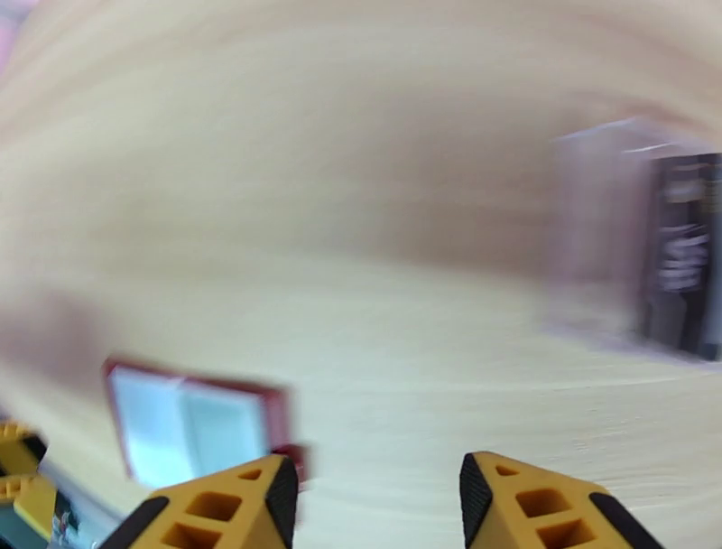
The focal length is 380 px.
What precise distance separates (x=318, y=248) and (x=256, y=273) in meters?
0.039

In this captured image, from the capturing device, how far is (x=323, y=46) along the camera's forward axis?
192 millimetres

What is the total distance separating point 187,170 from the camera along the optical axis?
0.211 m

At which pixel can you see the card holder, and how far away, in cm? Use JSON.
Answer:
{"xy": [195, 429], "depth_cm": 20.9}

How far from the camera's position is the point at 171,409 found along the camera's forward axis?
21.3 cm

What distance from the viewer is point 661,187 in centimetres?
14.3

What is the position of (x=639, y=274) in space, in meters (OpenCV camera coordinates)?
(0.147, -0.005, 0.172)

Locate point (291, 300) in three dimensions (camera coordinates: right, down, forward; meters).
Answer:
(-0.045, 0.009, 0.204)

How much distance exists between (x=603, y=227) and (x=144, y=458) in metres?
0.342

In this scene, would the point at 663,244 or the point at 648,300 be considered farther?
the point at 648,300

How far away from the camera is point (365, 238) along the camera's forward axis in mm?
195

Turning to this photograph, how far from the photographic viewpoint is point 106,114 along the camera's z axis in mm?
223

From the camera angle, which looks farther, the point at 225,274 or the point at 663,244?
the point at 225,274

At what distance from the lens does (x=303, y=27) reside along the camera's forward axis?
19.3cm

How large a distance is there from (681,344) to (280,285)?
207 mm

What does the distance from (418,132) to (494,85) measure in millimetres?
52

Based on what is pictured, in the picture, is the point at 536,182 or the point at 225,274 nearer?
the point at 536,182

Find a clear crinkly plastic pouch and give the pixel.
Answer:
(650, 262)

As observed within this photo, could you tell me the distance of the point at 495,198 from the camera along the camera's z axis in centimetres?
18.4
